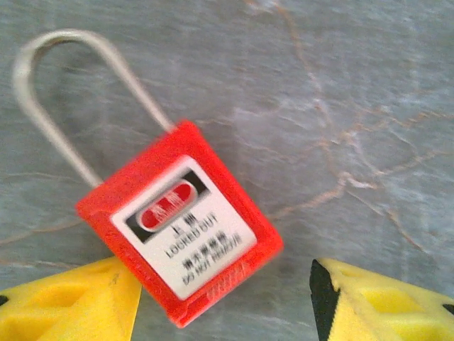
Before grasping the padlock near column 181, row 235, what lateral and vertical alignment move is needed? Left by 0.5 in / up by 1.0 in
